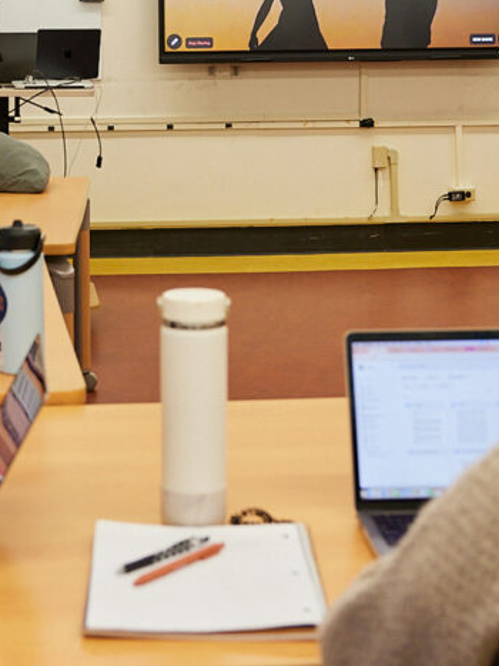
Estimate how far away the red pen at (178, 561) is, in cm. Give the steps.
Edges: (132, 583), (223, 545)
Physical size across the line of sight ≈ 11.8 cm
Apparent size = √((223 - 132)² + (583 - 545)²) = 99 px
Focal length ≈ 1310 px
Distance from the camera = focal length · physical size / apparent size = 1310 · 11.8 / 99 = 156.1 cm
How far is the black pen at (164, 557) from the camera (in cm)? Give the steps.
Edges: (120, 570), (208, 537)
Physical size across the line of sight ≈ 11.4 cm
Apparent size = √((208 - 120)² + (570 - 537)²) = 94 px
Distance from the camera = focal length · physical size / apparent size = 1310 · 11.4 / 94 = 158.9 cm
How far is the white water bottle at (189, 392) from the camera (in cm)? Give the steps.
Edges: (192, 287), (192, 525)
Physical size across the line of sight ≈ 30.4 cm
Apparent size = 525 - 287 = 238 px
Distance from the camera = focal length · physical size / apparent size = 1310 · 30.4 / 238 = 167.3 cm
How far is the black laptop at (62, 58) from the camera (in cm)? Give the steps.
Edges: (35, 55), (100, 55)
Physical size across the line of sight ≈ 26.9 cm
Apparent size = 100 - 35 = 65 px
Distance from the camera = focal length · physical size / apparent size = 1310 · 26.9 / 65 = 542.1 cm
